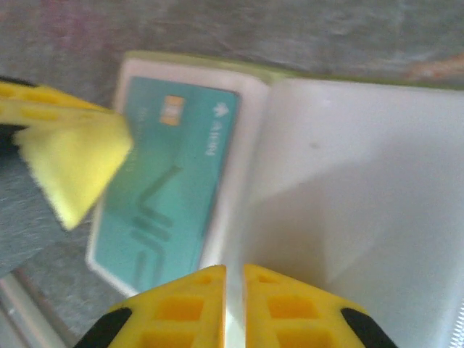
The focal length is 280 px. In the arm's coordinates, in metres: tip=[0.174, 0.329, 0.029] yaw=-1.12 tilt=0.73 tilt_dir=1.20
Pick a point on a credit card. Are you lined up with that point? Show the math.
Credit card: pixel (175, 175)
Where the gripper would land if lowered vertically: (238, 276)
Offset right in the image ≈ -0.026 m
Offset up in the image ≈ 0.035 m
Image right, in the arm's axes = (cos(yaw), sin(yaw)) = (cos(-1.12), sin(-1.12)) = (0.436, -0.900)
Image up, in the arm's axes = (-sin(yaw), cos(yaw)) = (0.900, 0.436)
Move = offset right · image right + offset up · image up = -0.026 · (0.436, -0.900) + 0.035 · (0.900, 0.436) = (0.020, 0.039) m
Target = tip + move = (0.174, 0.329) + (0.020, 0.039) = (0.194, 0.368) m
Distance to move = √(0.020² + 0.039²) = 0.044 m
Lined up (within 0.02 m)? 0.044 ≥ 0.02, so no
